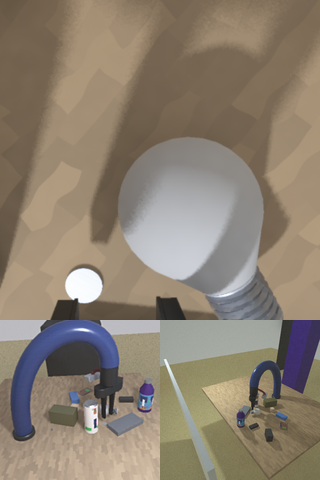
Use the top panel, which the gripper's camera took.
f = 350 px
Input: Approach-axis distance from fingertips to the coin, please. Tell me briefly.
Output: Estimated 3.0 centimetres.
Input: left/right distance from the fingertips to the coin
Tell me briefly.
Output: Probably 1.6 centimetres left.
